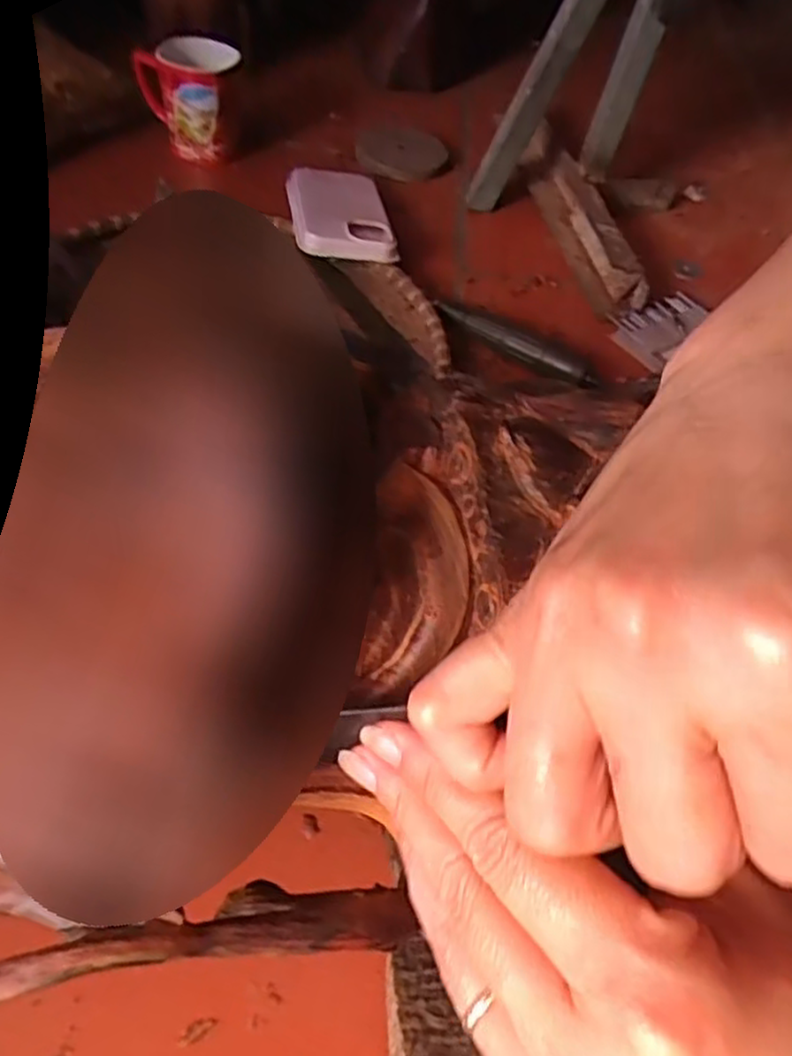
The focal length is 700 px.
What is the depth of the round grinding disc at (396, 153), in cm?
76.9
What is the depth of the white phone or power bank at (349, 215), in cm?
66.7
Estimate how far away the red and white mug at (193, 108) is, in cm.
71.2
